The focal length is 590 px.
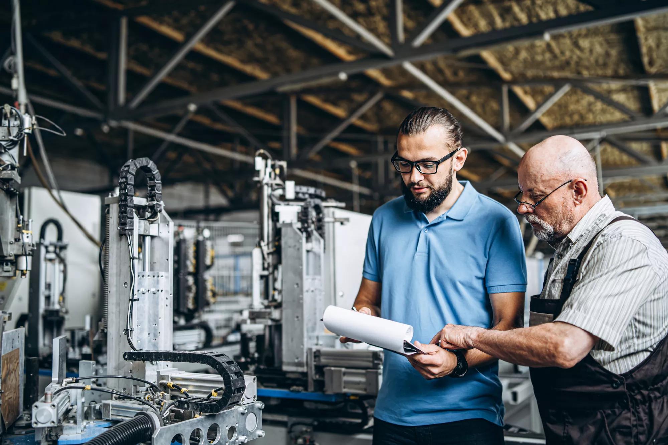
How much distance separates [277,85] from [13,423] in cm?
418

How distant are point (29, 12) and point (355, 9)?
331 cm

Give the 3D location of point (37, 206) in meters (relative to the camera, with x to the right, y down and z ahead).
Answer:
(-2.42, -0.13, 4.79)

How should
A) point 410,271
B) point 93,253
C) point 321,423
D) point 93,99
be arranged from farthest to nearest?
1. point 93,99
2. point 93,253
3. point 321,423
4. point 410,271

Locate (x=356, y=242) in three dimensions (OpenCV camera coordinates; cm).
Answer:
(17, 16, 448)

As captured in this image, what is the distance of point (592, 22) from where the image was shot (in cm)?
427

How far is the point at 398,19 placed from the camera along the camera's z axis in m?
4.86

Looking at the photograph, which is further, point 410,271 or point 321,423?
point 321,423

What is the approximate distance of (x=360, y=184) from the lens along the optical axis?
44.6 ft

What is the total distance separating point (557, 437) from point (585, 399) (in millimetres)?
146

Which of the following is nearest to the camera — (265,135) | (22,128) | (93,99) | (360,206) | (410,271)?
(410,271)

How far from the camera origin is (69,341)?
14.8 feet

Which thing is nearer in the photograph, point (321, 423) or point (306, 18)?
point (321, 423)

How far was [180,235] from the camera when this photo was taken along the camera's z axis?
5.36 metres

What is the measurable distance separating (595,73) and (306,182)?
7.31 m

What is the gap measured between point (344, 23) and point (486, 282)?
12.1 ft

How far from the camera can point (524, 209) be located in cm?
175

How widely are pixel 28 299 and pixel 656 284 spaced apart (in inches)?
152

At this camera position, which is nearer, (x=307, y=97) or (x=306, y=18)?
(x=306, y=18)

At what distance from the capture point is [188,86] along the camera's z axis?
790cm

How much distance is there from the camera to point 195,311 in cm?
544

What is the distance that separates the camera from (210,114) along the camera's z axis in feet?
30.6

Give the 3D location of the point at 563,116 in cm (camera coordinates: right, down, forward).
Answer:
(346, -161, 885)
